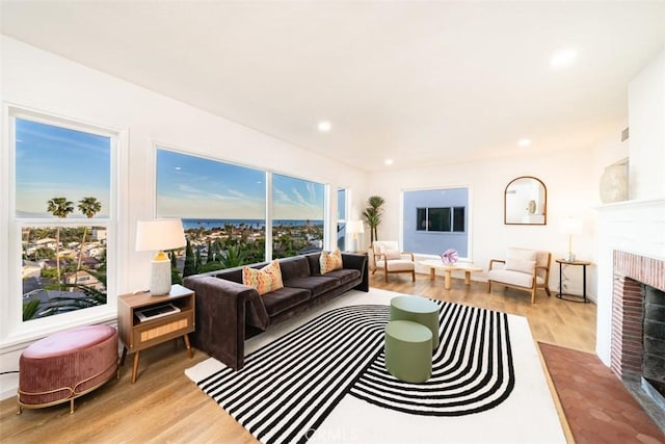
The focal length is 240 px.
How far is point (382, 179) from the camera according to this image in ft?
21.4

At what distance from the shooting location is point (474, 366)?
2184 mm

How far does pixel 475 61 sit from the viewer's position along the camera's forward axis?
1998 millimetres

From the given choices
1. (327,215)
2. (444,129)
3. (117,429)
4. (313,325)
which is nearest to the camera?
(117,429)

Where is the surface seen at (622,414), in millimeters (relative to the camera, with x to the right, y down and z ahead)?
(2029, 1343, 1669)

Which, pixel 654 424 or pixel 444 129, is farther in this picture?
pixel 444 129

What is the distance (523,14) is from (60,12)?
9.99 feet

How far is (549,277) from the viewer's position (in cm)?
454

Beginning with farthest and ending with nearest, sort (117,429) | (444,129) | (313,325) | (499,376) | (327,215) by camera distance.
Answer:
1. (327,215)
2. (444,129)
3. (313,325)
4. (499,376)
5. (117,429)

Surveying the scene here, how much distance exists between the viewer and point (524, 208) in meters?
4.82

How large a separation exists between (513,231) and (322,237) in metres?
3.98

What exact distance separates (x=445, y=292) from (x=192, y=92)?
4.86 metres

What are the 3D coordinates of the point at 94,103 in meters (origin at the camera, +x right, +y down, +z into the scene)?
(-2.20, -1.09, 2.20)

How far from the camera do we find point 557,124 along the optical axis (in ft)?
10.7

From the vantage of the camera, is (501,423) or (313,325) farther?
(313,325)

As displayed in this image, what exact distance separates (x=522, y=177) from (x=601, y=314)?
10.6 ft

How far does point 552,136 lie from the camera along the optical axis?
3.73 meters

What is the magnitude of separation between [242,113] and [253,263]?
2.18 meters

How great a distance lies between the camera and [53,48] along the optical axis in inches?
76.1

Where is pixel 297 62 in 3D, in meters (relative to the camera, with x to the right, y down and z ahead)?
(-0.30, -1.36, 2.04)

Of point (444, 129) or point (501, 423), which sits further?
point (444, 129)

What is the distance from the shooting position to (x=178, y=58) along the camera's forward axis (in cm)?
203

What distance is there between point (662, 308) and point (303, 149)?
464 centimetres
